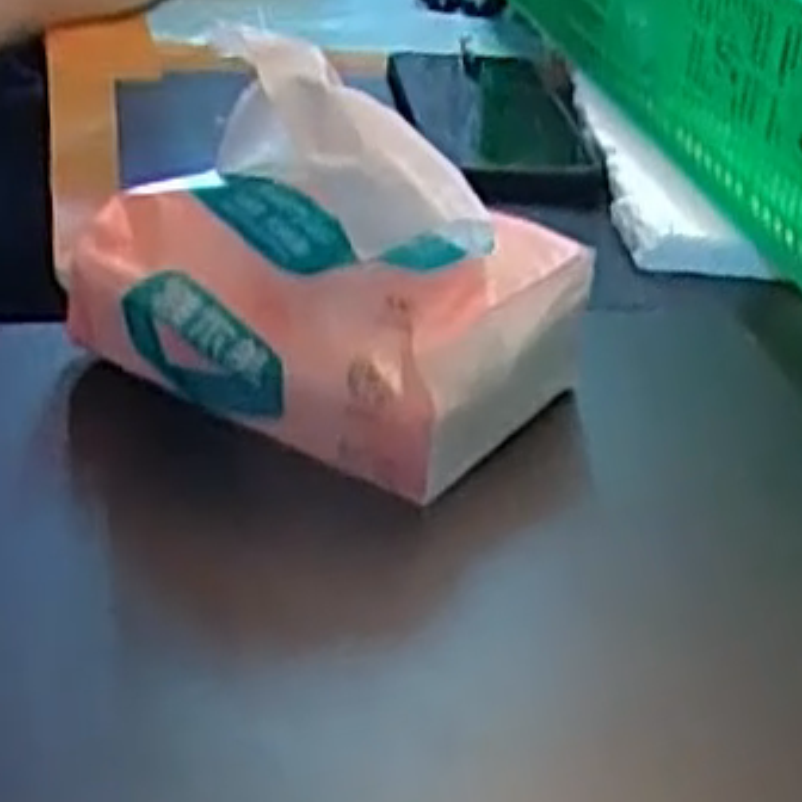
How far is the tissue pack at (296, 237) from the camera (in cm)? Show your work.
Endpoints: (121, 189), (489, 456)
Physical size ≈ 14.1 cm
Size in the image = sqrt((489 - 121)^2 + (456 - 189)^2) = 455 px
Focal length ≈ 1520 px
Distance from the camera = focal length * physical size / size in the image = 1520 * 14.1 / 455 = 47.1 cm
